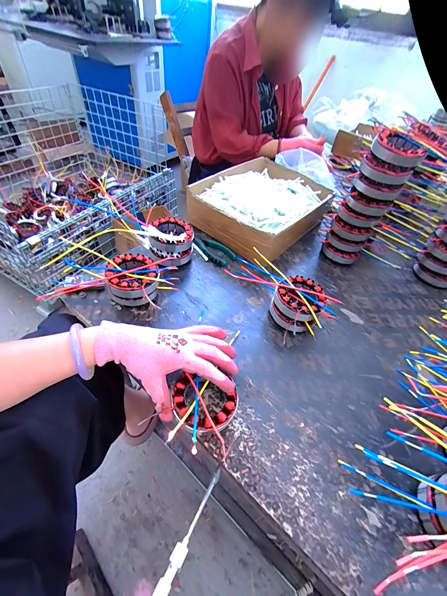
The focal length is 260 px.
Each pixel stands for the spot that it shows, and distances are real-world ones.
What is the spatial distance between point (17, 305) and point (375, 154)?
136.5 cm

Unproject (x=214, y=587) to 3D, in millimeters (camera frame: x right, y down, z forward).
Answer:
(-21, 695, 628)

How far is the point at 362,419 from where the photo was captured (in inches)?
14.85

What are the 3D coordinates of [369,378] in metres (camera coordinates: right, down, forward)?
(0.235, 0.128, 0.419)

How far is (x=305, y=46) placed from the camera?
77.1 centimetres

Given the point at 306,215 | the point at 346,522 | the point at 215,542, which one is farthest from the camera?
the point at 215,542

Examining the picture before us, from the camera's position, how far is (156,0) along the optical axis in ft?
4.341

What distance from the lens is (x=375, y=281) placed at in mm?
595

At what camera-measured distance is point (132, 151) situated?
4.580 ft

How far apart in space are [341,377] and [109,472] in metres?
0.733

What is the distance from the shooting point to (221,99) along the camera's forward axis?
85.0 centimetres

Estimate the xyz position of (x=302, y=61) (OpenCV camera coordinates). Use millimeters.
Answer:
(244, -736, 813)

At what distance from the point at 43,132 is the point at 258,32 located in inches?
46.43

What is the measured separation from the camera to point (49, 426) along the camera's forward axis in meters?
0.327

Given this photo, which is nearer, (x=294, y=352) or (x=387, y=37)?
(x=294, y=352)

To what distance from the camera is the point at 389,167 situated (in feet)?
1.497

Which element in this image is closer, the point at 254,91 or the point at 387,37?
the point at 254,91

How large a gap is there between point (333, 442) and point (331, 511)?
0.077 m

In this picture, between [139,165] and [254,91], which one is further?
[139,165]

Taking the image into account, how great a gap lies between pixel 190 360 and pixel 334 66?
6.645ft

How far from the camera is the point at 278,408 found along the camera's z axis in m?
0.374

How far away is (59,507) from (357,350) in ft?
1.638

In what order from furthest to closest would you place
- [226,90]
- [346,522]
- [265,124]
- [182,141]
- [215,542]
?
[182,141]
[265,124]
[226,90]
[215,542]
[346,522]
